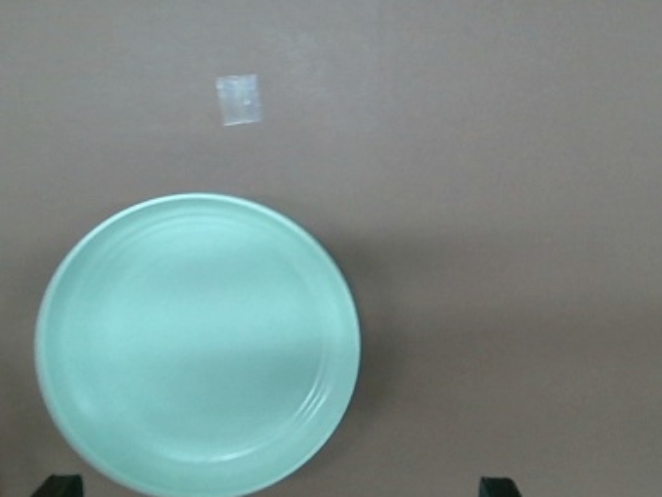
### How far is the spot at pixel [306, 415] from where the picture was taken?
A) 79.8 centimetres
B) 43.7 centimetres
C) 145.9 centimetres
B)

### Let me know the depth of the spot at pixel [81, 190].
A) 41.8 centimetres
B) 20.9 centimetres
A)

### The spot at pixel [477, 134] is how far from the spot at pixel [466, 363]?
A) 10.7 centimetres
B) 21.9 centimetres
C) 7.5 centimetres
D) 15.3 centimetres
D)

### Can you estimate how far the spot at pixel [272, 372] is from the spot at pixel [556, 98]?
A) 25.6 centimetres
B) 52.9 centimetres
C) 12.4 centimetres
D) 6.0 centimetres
A)

